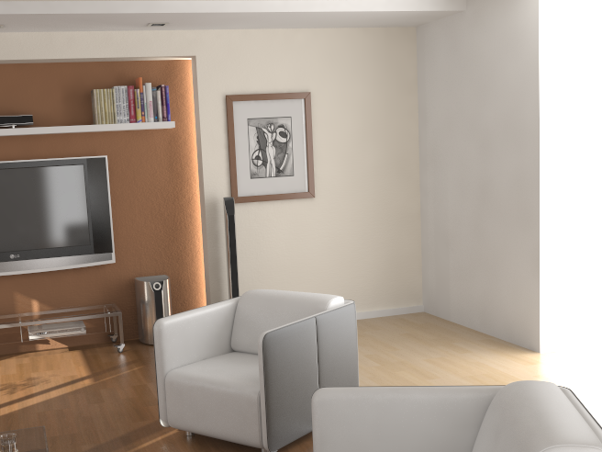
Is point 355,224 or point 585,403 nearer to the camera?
point 585,403

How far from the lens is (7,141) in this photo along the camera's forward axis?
20.8ft

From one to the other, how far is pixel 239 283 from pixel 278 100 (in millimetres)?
1559

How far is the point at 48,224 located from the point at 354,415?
4.16 meters

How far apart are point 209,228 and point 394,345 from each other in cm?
178

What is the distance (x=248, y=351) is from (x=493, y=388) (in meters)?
2.04

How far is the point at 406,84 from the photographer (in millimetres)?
7237

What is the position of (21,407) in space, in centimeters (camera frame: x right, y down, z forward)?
(-177, 115, 502)

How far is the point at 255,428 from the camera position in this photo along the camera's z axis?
400 centimetres

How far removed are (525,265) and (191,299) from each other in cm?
276

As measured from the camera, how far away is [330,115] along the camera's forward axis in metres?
7.01

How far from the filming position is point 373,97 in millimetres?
7139

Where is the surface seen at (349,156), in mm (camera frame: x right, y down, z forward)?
(411, -595, 7100)

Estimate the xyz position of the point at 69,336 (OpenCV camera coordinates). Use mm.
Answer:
(-1926, 918, 6622)

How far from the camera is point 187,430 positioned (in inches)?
169

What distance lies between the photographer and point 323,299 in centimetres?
455

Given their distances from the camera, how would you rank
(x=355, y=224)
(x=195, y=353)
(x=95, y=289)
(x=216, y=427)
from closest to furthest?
(x=216, y=427) < (x=195, y=353) < (x=95, y=289) < (x=355, y=224)

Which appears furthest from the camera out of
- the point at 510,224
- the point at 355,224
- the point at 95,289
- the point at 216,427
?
the point at 355,224

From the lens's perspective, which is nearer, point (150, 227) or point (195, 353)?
point (195, 353)

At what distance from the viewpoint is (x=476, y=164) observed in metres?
6.48

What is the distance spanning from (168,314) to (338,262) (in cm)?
157

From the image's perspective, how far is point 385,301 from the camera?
7.33 meters
